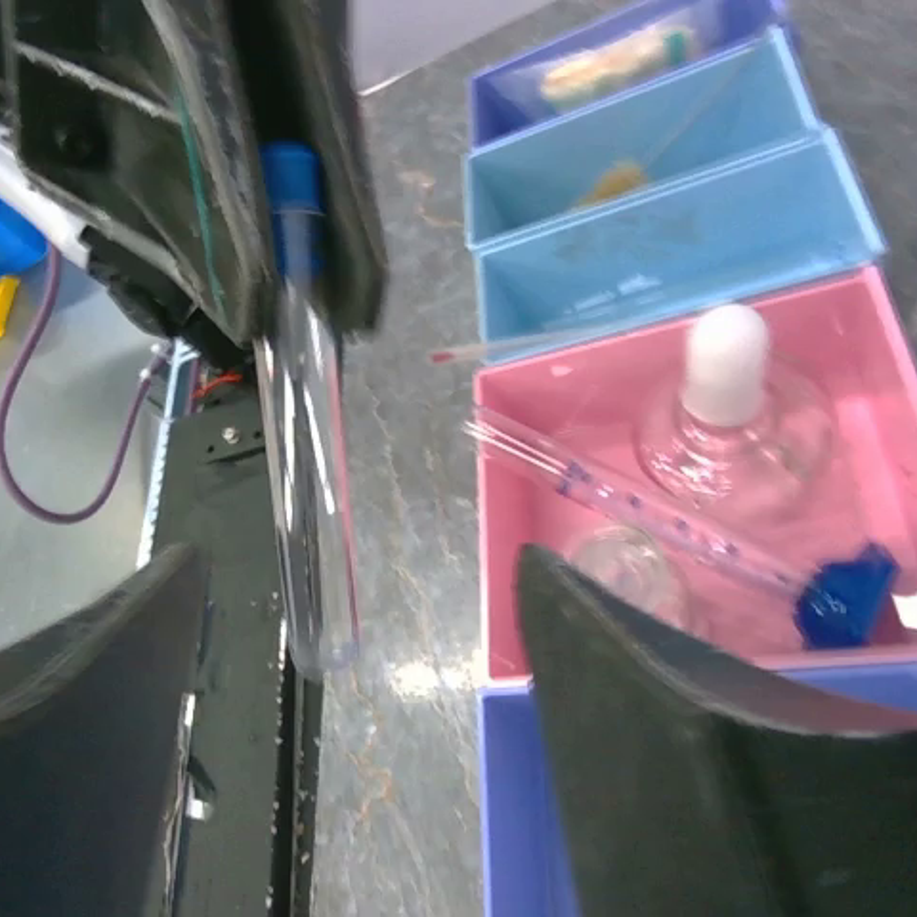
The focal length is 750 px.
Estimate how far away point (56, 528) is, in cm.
58.6
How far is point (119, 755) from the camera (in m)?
0.10
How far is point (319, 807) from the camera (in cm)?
37.8
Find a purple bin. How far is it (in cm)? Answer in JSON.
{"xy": [501, 94], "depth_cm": 45.3}
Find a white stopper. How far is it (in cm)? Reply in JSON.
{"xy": [726, 339], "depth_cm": 25.8}
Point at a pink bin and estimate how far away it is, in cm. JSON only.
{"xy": [889, 488], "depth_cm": 31.1}
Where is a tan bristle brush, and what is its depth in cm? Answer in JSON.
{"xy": [625, 176], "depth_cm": 40.8}
